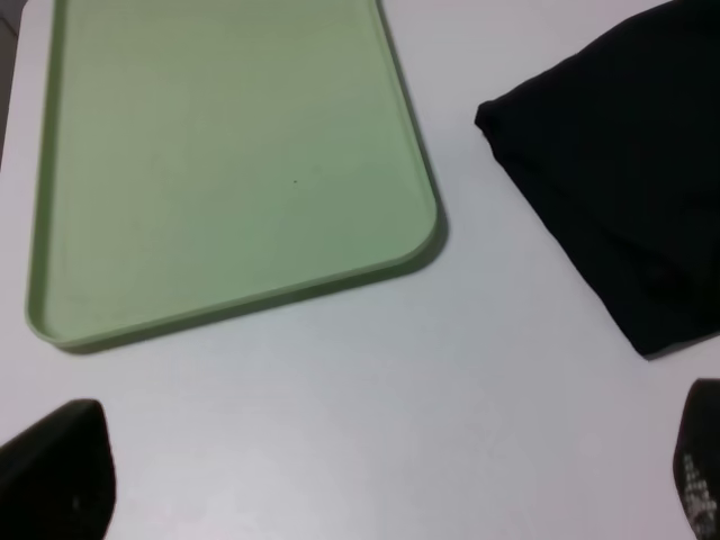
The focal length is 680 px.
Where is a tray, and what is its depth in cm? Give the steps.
Position in the image: (226, 158)
Endpoints: (39, 176), (431, 176)
Size in the image = 431 - 39 = 392 px
Real size ~ 27.7 cm
Distance from the camera = focal length * real size / size in the image = 680 * 27.7 / 392 = 48.1 cm
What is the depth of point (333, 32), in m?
0.52
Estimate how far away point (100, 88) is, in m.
0.53
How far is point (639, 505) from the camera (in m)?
0.33
